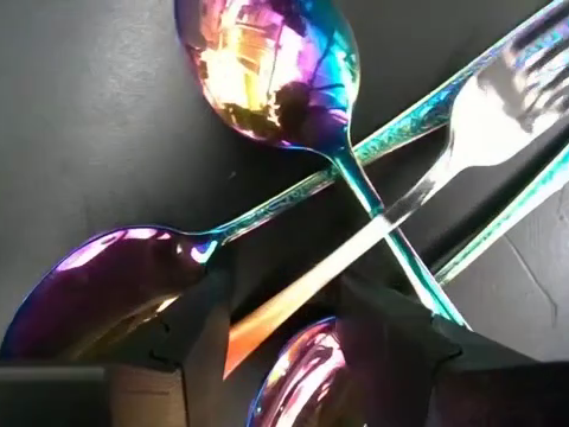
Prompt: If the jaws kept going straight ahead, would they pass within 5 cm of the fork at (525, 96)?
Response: No.

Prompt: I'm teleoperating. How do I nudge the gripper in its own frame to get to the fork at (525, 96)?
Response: 6.4 cm to the right, 5.1 cm up, 0.8 cm forward.

